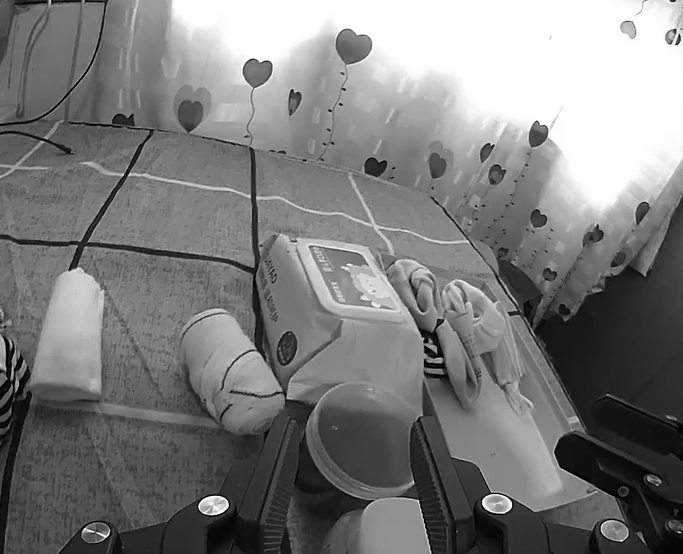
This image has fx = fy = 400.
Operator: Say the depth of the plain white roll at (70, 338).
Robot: 8.3 inches.
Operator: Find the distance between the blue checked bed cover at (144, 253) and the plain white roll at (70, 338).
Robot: 4.9 inches.
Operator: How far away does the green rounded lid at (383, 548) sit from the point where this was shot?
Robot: 5.8 inches.
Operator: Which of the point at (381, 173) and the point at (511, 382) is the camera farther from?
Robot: The point at (381, 173).
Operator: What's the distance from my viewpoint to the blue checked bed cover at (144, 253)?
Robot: 12.6 inches.
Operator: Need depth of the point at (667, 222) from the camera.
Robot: 31.4 inches.
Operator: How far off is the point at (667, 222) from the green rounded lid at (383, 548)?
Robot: 43.4 inches.
